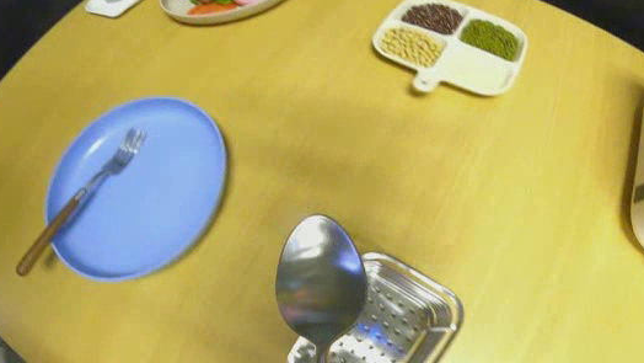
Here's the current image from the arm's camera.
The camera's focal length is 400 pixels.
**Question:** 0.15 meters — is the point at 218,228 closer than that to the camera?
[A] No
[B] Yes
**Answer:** A

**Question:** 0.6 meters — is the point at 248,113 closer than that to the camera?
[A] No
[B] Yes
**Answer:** B

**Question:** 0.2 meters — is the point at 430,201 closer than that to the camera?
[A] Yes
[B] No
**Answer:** B

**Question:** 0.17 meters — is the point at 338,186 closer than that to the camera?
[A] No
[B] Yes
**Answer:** A

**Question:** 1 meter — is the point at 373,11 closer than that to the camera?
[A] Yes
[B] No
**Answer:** A

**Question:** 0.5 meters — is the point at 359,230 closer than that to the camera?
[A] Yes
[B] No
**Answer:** A

